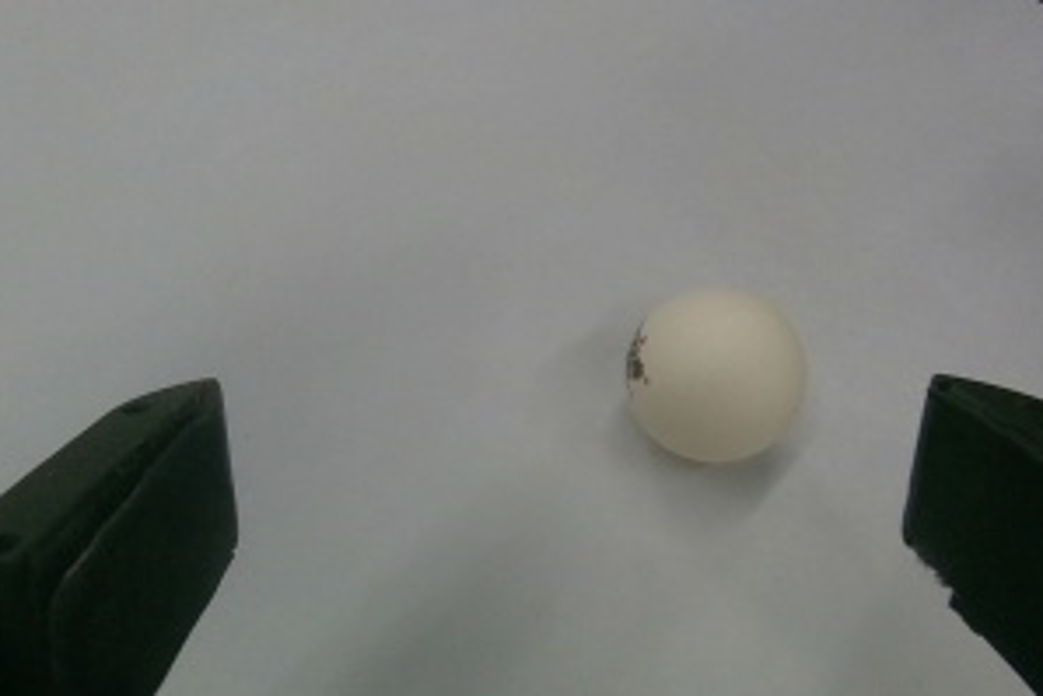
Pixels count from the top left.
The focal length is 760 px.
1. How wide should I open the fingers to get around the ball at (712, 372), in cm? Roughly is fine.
approximately 4 centimetres
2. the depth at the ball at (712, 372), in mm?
approximately 158 millimetres
